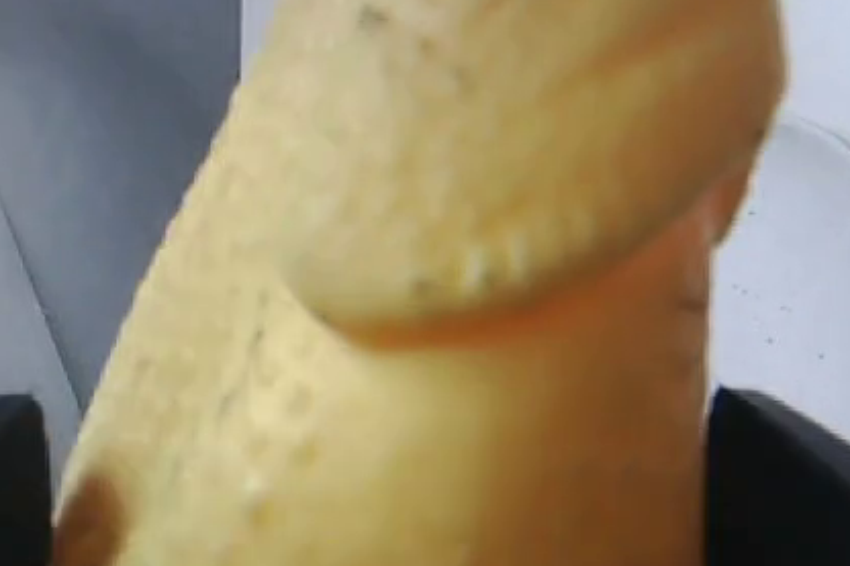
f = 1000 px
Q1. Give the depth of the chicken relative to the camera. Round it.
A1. 9 centimeters

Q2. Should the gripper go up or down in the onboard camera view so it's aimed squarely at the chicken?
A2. up

